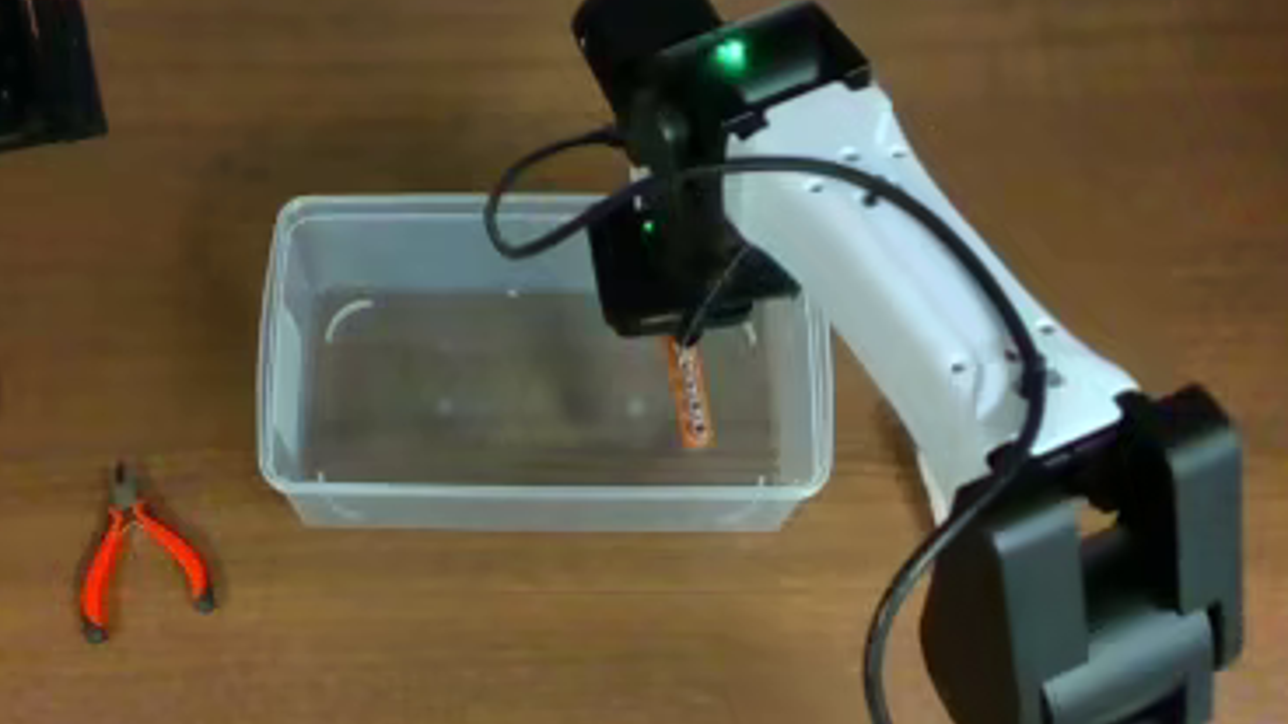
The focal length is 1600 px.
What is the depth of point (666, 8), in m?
0.703
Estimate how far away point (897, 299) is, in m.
0.557
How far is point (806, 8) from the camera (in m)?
0.640
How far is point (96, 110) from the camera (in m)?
0.708
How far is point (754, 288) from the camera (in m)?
0.796
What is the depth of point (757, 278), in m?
0.798
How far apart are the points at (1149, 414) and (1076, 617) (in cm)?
6.9
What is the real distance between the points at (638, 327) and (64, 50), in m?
0.302
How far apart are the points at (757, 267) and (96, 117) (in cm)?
32.6
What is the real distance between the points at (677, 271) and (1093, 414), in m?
0.281
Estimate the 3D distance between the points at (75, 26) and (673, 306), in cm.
31.1
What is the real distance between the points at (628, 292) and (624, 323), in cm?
1.6
